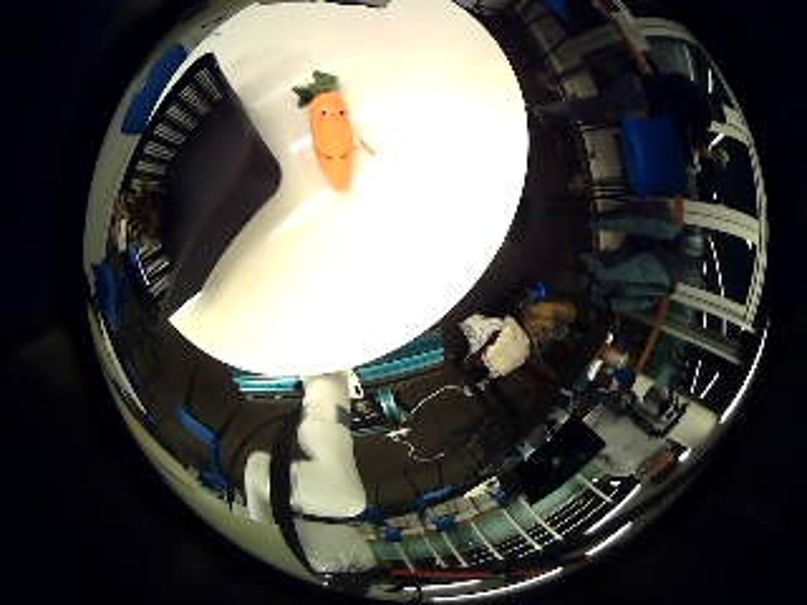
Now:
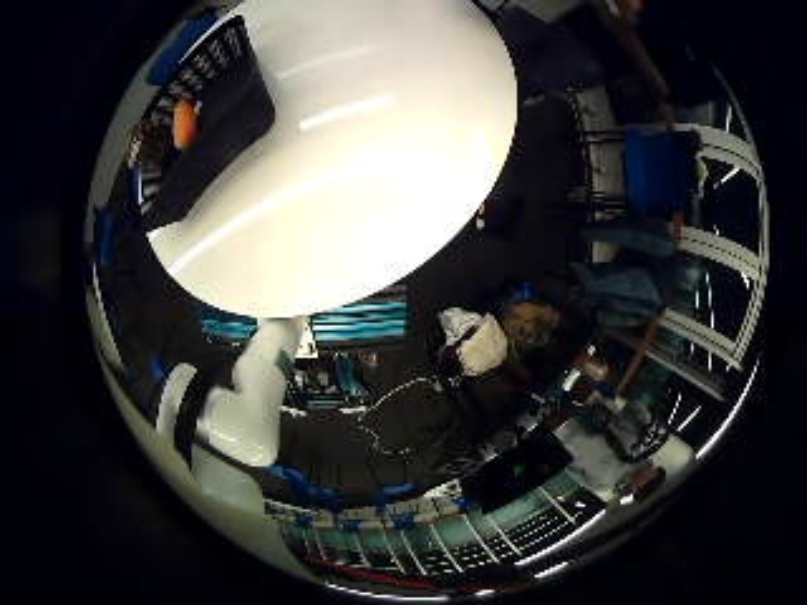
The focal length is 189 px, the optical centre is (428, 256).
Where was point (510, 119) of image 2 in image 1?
[523, 141]
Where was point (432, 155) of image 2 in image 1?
[456, 195]
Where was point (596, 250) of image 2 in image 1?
[602, 239]
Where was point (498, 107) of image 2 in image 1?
[510, 130]
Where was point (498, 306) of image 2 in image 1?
[516, 308]
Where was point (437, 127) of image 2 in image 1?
[457, 164]
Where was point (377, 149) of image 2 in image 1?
[402, 199]
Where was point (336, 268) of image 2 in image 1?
[379, 321]
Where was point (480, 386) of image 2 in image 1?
[507, 386]
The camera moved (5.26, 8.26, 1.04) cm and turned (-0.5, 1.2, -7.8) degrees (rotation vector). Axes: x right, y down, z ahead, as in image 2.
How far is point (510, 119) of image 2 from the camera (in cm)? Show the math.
In image 1: (523, 141)
Lens distortion: too large to triangulate
Depth by eye: about 35.9 cm
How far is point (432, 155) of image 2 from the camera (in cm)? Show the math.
In image 1: (456, 195)
Lens distortion: too large to triangulate
Depth by eye: about 33.1 cm
